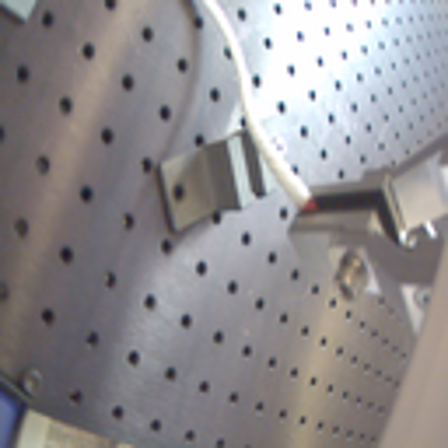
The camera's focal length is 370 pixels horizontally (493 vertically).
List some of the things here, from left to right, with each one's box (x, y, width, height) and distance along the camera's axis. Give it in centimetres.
- metal screw: [21, 368, 21, 31]; 15.5 cm
- metal bracket: [161, 130, 115, 101]; 19.3 cm

